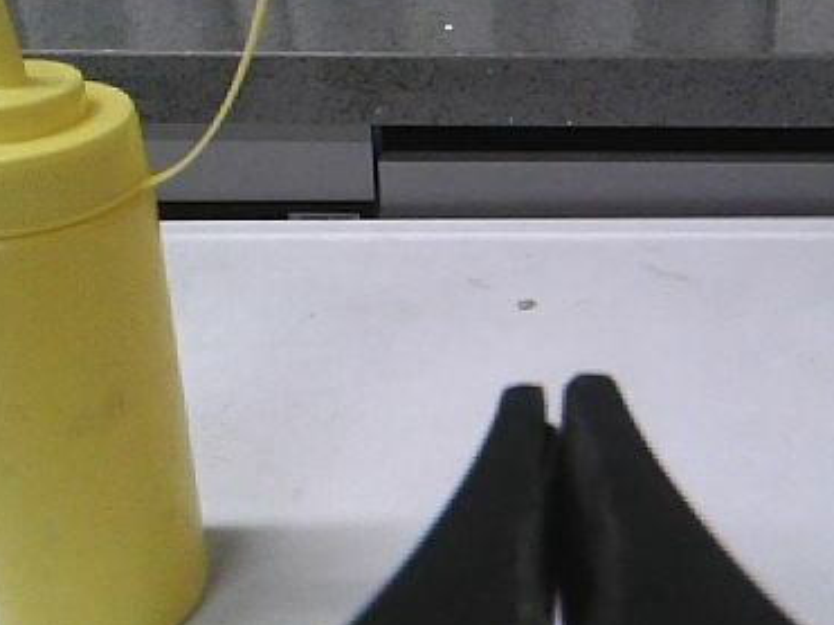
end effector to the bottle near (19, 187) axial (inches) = 5.8
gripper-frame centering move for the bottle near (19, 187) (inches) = left: 5.2, down: 1.1
